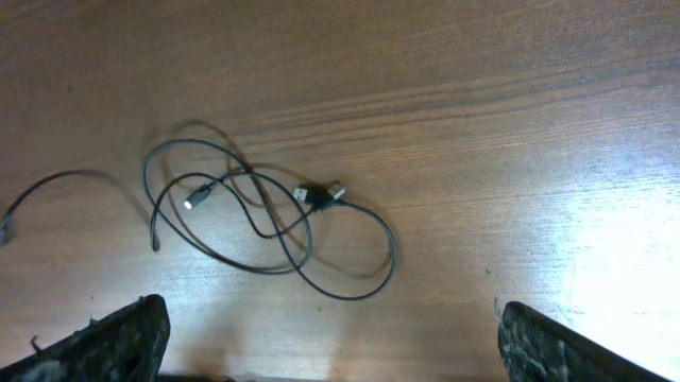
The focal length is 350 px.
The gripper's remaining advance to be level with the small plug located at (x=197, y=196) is 258 mm.
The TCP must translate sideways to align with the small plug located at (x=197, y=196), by 151 mm left.
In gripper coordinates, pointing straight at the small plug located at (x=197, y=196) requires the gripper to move down.
